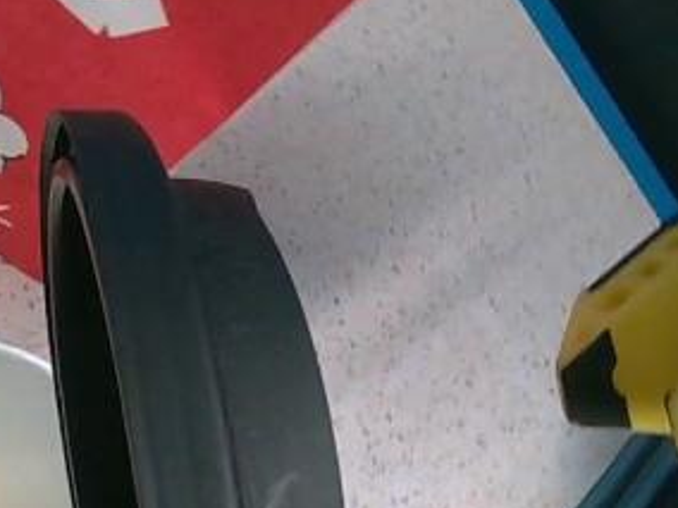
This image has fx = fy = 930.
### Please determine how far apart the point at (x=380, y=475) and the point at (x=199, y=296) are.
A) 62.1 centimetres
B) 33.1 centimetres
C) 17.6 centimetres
B

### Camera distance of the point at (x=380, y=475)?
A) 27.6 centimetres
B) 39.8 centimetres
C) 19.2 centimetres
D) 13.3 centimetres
B

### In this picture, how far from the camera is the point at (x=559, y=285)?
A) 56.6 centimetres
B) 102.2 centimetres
A

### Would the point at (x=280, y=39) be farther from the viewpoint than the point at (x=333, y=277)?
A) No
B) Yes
A

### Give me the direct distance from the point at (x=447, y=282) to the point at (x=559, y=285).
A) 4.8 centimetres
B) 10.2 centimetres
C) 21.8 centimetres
B

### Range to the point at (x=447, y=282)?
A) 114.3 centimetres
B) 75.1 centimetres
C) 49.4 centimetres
C

